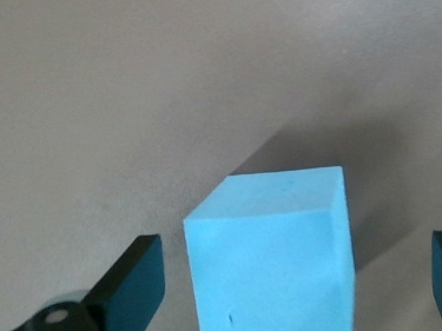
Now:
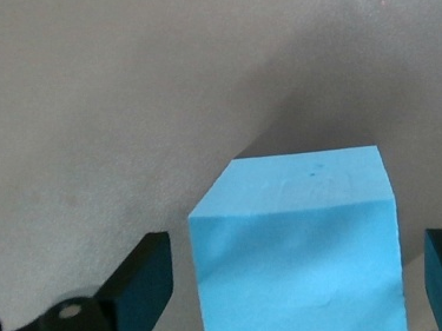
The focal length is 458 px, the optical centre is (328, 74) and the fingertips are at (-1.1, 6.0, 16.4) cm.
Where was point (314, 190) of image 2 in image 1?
[279, 202]
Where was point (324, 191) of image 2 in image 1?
[286, 203]
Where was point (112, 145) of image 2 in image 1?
[137, 163]
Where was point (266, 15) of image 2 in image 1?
[254, 62]
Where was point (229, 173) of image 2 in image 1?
[222, 187]
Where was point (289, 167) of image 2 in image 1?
[268, 183]
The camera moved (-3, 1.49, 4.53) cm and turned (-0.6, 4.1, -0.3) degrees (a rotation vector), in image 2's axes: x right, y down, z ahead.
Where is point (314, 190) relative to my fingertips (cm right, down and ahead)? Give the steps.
Same point in image 1: (279, 202)
Lens distortion: small
Without the rotation = (279, 202) rotated by (0.6, -4.1, 0.3) degrees = (245, 198)
Shift in x = 245 - 314 = -69 px
Pixels from centre = 245 - 328 = -83 px
Depth = (focal length * move right - pixels from centre * move ahead) / shift = (458 * (-3) - (-83) * 4.53) / (-69) = (-1374 - (-375.99)) / (-69) = -998.01 / (-69) = 14.5 cm
Right of the camera = (x - centre x) * depth / focal length = (314 - 328) * 14.5 / 458 = -0.4 cm
Down from the camera = (y - centre y) * depth / focal length = (190 - 74) * 14.5 / 458 = 3.7 cm
From the fingertips = (right, down, depth) - fingertips = (-0.4, 3.7, 14.5) - (-1.1, 6.0, 16.4) = (0.7, -2.3, -1.9) cm
If I closed now, would that point be between the fingertips? no
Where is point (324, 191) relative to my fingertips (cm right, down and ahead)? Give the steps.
Same point in image 1: (286, 203)
Lens distortion: small
Without the rotation = (286, 203) rotated by (0.6, -4.1, 0.3) degrees = (252, 199)
Shift in x = 252 - 324 = -72 px
Pixels from centre = 252 - 328 = -76 px
Depth = (focal length * move right - pixels from centre * move ahead) / shift = (458 * (-3) - (-76) * 4.53) / (-72) = (-1374 - (-344.28)) / (-72) = -1029.72 / (-72) = 14.3 cm
Right of the camera = (x - centre x) * depth / focal length = (324 - 328) * 14.3 / 458 = -0.1 cm
Down from the camera = (y - centre y) * depth / focal length = (191 - 74) * 14.3 / 458 = 3.7 cm
From the fingertips = (right, down, depth) - fingertips = (-0.1, 3.7, 14.3) - (-1.1, 6.0, 16.4) = (1.0, -2.3, -2.1) cm
If I closed now, would that point be between the fingertips? no
